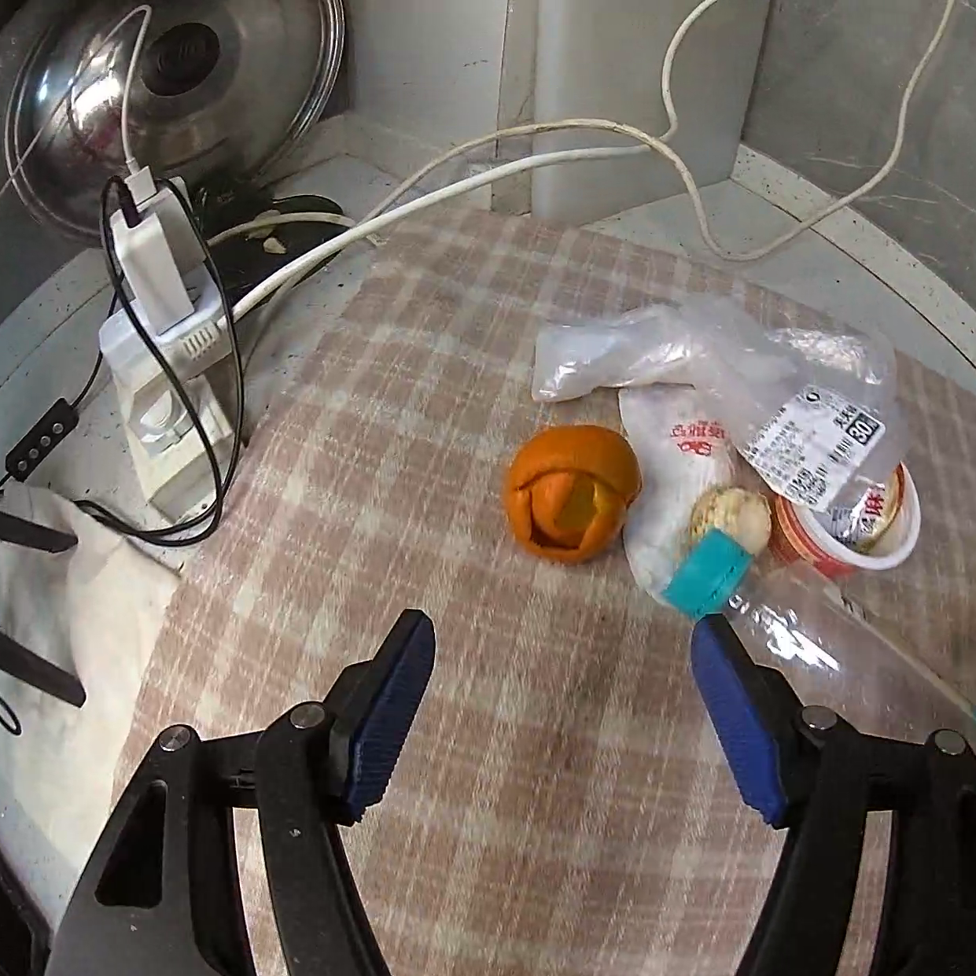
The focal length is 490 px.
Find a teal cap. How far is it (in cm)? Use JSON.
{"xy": [708, 576], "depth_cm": 15.7}
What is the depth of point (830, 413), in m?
0.167
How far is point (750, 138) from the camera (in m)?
0.375
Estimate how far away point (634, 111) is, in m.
0.258
